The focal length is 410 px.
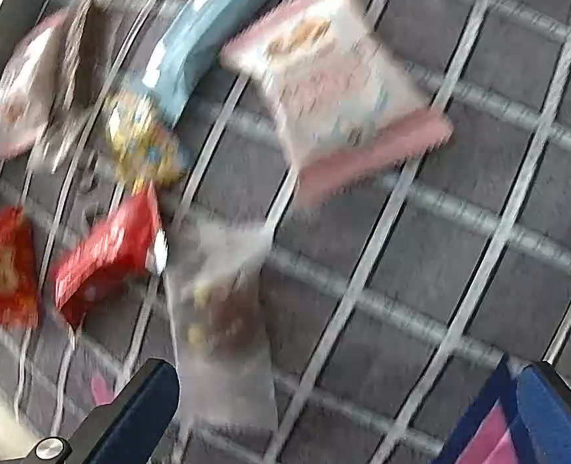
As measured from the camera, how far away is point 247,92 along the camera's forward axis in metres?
0.153

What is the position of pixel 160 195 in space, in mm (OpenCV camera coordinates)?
(-52, -15, 164)

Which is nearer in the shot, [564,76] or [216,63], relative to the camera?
[564,76]

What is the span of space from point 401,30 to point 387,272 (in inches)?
3.53

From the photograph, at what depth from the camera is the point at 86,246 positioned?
0.172 meters

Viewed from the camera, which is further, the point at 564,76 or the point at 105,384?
the point at 105,384

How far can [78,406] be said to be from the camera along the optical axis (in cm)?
17.8

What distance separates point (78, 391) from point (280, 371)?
11.3 cm

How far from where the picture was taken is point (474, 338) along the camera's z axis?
125 mm

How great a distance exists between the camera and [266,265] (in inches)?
5.82

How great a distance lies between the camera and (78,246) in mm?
176

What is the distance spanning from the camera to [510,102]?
122 millimetres

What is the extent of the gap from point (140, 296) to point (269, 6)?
0.436ft

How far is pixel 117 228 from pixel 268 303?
0.243ft

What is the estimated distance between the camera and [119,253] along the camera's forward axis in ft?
0.527

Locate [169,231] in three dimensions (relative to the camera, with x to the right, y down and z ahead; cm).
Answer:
(-4.7, 0.0, 16.1)

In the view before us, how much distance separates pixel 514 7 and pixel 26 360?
0.291 metres

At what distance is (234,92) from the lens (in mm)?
155

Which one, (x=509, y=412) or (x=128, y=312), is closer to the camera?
(x=509, y=412)

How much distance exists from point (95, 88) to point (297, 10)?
10.4 centimetres

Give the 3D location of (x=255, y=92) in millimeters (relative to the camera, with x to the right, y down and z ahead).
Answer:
(-13, -54, 152)
